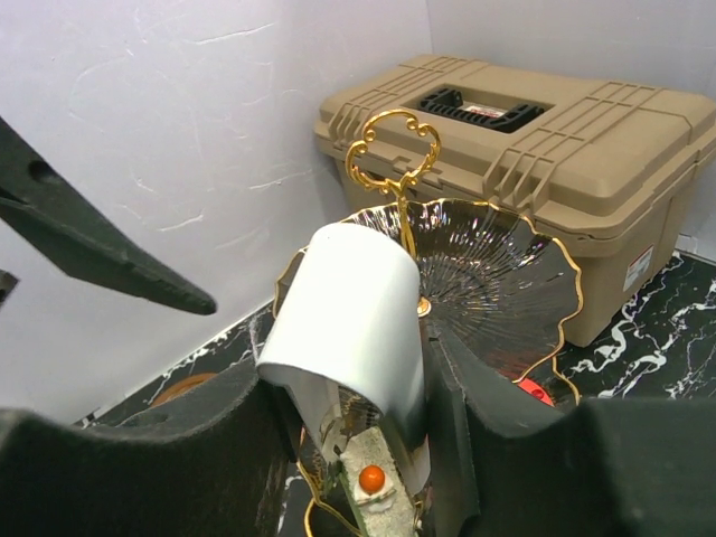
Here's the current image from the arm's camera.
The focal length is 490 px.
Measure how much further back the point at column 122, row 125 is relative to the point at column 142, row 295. It's 34.1 cm farther away.
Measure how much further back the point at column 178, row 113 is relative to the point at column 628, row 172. It's 19.4 cm farther away.
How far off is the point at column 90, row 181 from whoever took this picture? The camera is 55.6 cm from the point at column 90, row 181.
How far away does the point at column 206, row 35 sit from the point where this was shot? About 57.0 cm from the camera.
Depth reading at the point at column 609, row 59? Maybe 58.1 cm.
